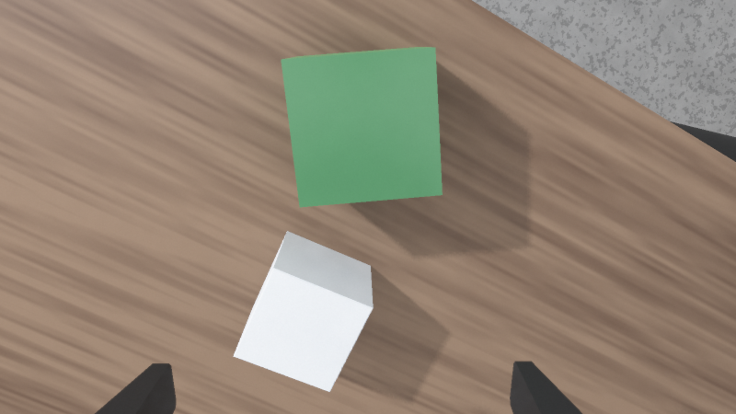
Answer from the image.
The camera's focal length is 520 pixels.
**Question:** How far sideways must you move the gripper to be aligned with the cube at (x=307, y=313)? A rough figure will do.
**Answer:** Maybe 2cm to the left.

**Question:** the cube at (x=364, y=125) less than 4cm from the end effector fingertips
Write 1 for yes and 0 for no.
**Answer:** 0

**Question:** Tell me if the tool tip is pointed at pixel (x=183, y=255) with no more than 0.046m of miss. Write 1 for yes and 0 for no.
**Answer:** 0

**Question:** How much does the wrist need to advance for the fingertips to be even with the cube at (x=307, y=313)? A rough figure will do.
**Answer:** Looks like 7cm.

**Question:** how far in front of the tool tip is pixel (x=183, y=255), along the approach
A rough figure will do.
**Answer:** Pixel (x=183, y=255) is 11cm ahead.

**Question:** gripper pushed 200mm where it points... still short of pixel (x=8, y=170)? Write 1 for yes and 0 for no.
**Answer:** 0

